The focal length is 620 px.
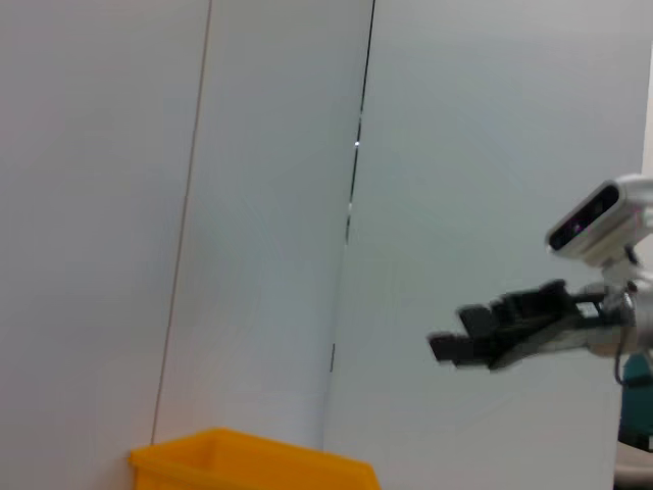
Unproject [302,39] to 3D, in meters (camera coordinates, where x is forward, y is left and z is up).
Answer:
(0.797, 0.022, 0.266)

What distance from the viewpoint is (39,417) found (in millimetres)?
472

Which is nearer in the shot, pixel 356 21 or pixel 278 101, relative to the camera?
pixel 278 101

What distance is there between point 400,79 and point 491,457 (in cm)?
57.2

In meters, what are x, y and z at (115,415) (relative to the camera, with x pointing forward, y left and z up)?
(0.544, 0.177, -0.146)

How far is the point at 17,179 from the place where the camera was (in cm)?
43.9

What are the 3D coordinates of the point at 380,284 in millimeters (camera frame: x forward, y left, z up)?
(946, -92, -56)

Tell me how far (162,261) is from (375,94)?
528mm

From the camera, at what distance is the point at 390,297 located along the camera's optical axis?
93.8cm

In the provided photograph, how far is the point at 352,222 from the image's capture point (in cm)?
97.4

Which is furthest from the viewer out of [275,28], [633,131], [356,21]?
[356,21]

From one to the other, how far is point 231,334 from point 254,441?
11.9 centimetres

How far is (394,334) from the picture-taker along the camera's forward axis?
0.930 meters

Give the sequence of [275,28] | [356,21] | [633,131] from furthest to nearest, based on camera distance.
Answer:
1. [356,21]
2. [633,131]
3. [275,28]

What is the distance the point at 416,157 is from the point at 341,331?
290mm

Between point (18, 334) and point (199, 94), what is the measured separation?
28.7cm

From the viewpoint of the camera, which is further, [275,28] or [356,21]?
[356,21]

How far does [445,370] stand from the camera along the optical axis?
0.895m

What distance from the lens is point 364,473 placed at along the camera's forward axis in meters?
0.605

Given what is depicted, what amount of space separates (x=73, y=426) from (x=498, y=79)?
0.723 meters

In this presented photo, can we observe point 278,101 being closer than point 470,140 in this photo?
Yes

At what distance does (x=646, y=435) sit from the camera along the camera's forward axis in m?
1.734

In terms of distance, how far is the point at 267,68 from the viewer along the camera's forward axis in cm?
72.4
